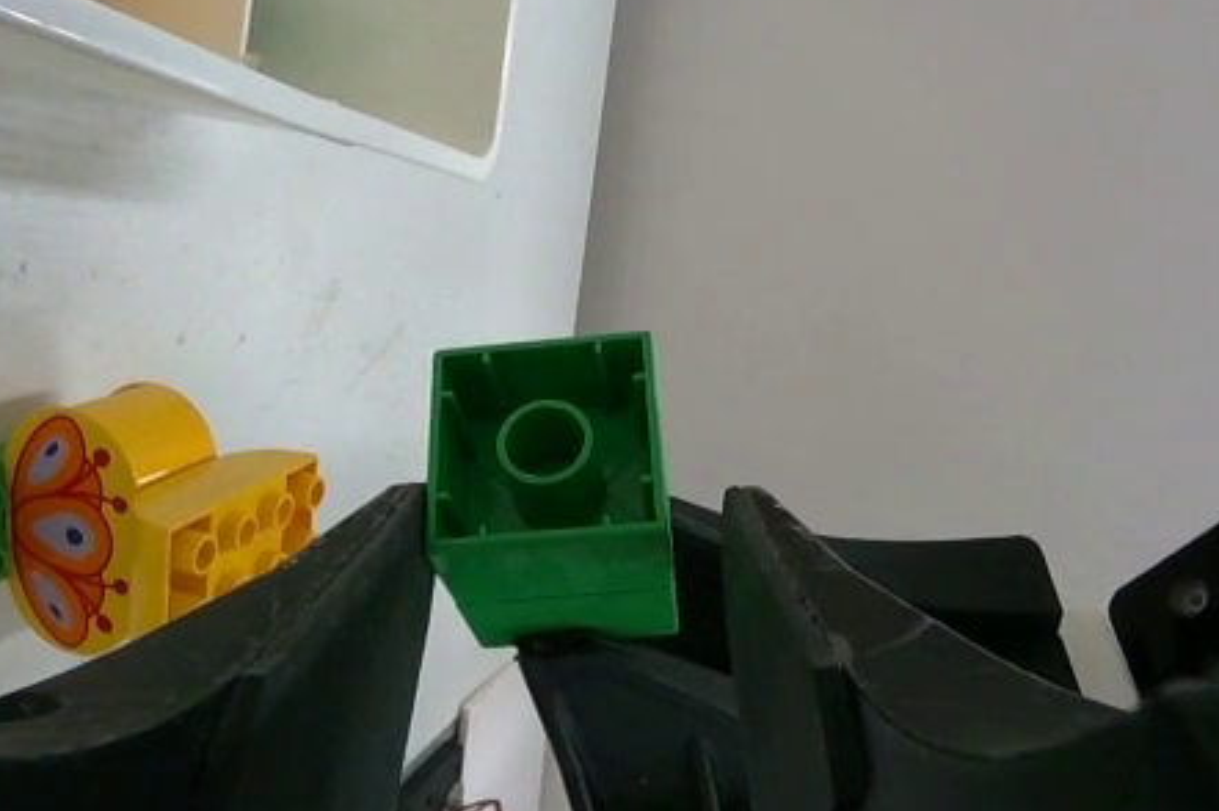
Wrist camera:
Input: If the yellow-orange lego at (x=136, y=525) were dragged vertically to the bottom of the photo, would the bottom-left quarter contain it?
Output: yes
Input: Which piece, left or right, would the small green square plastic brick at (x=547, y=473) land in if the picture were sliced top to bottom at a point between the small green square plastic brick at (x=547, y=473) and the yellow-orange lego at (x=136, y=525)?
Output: right
